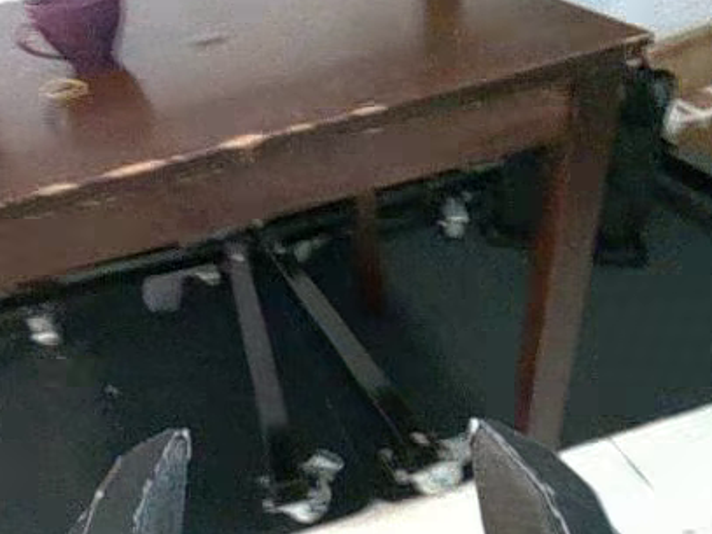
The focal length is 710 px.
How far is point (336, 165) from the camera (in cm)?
51.1
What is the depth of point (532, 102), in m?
0.519
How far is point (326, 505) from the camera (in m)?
1.018
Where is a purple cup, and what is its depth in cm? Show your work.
Location: (77, 16)
Endpoints: (32, 28), (118, 28)
Size in pixels = 118 - 32 = 86 px
True size: about 7.7 cm
Depth = focal length * true size / size in pixels = 710 * 7.7 / 86 = 63.6 cm
